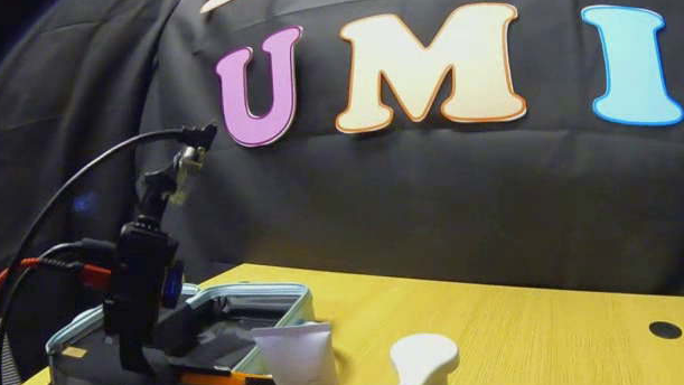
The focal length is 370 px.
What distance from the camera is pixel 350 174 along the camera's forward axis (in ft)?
2.511

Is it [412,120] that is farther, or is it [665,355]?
[412,120]

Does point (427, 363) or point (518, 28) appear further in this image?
point (518, 28)

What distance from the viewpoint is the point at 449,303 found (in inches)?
22.30

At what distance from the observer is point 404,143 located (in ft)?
2.287

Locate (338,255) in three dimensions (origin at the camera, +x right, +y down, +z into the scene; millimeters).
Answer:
(-9, 161, 815)

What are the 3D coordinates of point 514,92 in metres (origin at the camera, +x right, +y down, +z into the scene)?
(0.287, -0.221, 0.578)

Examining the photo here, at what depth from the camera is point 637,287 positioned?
472mm

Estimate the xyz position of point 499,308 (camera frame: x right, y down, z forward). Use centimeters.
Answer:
(25.5, 21.3, 51.6)

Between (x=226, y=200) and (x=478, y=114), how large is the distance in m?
0.686

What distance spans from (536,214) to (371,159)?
1.146 ft

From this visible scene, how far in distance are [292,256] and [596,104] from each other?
761 millimetres

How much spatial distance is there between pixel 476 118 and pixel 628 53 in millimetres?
331

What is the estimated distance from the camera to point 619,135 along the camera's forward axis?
1.577 feet

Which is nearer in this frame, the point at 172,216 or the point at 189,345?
the point at 189,345

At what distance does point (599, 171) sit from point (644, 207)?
11.2 cm

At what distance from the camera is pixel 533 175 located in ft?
1.869

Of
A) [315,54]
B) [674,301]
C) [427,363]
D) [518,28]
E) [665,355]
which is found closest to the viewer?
[427,363]

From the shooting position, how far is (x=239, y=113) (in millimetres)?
908

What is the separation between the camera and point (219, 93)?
0.943 m

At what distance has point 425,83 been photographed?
2.176 feet

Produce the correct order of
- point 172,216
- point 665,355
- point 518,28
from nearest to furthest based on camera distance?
point 665,355, point 518,28, point 172,216

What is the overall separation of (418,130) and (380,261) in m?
0.323
